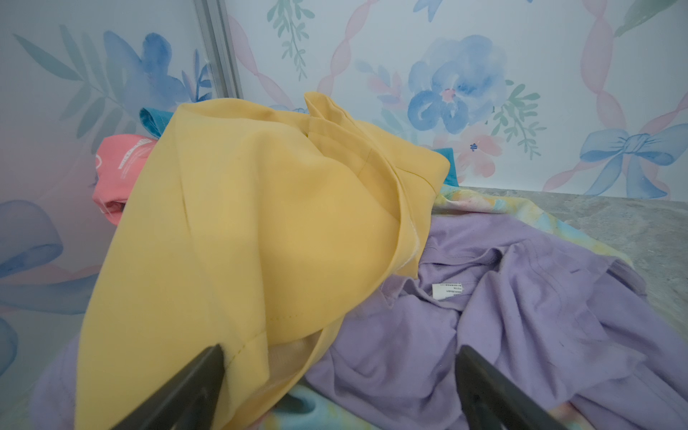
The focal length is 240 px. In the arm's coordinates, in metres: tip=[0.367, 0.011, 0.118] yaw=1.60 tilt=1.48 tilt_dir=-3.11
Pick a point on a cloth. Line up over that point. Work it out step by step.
Cloth: at (560, 320)
Spot straight below the gripper: (338, 417)
Error right in the image ≈ 0.170 m
Error up in the image ≈ 0.064 m
Image right, in the arm's axes = (cos(yaw), sin(yaw)) = (cos(1.60), sin(1.60)) = (-0.029, 1.000)
Image up, in the arm's axes = (-sin(yaw), cos(yaw)) = (-1.000, -0.029)
Move = error right × image right + error up × image up = 0.170 × (-0.029, 1.000) + 0.064 × (-1.000, -0.029) = (-0.069, 0.168) m
New position = tip + move = (0.367, 0.011) + (-0.069, 0.168) = (0.298, 0.179) m
Length of the move = √((-0.069)² + 0.168²) = 0.182 m
Lined up already (within 0.02 m)? 0.182 ≥ 0.02, so no
